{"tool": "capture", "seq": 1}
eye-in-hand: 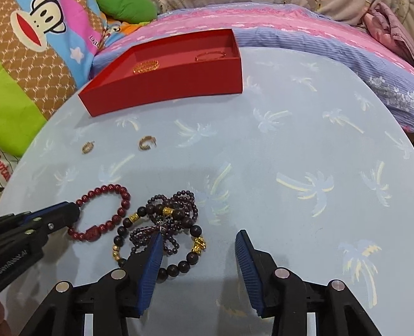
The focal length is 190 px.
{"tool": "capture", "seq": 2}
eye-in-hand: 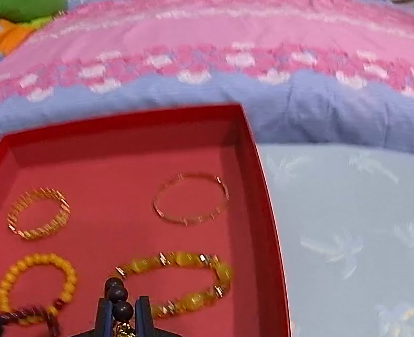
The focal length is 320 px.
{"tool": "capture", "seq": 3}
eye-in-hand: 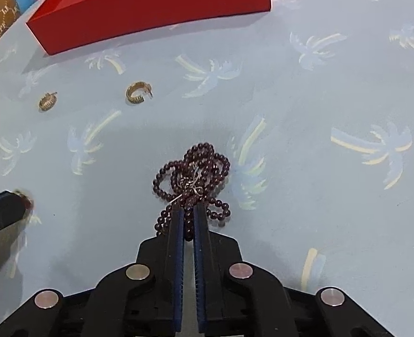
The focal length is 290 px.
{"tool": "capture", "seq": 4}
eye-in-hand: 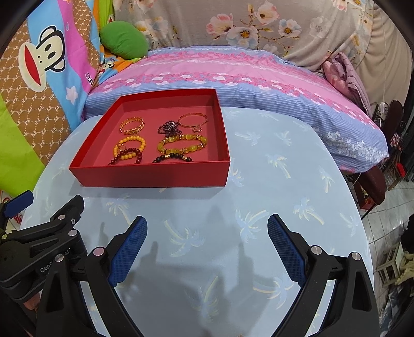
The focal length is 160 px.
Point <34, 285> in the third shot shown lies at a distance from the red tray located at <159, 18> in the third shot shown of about 23.3 cm.
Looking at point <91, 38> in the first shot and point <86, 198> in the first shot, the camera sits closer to point <86, 198> in the first shot.
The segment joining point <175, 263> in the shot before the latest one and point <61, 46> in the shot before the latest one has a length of 27.2 cm.
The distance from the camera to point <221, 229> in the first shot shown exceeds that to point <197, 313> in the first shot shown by 3.5 cm.
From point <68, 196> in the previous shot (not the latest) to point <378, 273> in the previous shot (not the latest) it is 18.1 cm.
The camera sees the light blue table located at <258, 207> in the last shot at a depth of 20.1 cm.
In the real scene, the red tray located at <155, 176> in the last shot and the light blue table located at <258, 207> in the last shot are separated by 14.1 cm, point to point.
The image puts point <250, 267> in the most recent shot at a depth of 15.3 cm.
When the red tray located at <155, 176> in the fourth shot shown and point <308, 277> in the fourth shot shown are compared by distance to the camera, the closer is point <308, 277> in the fourth shot shown.
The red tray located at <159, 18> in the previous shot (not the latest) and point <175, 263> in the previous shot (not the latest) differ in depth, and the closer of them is point <175, 263> in the previous shot (not the latest).
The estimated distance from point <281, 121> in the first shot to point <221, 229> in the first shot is 13.1 cm.
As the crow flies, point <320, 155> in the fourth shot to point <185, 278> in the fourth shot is 32.7 cm.
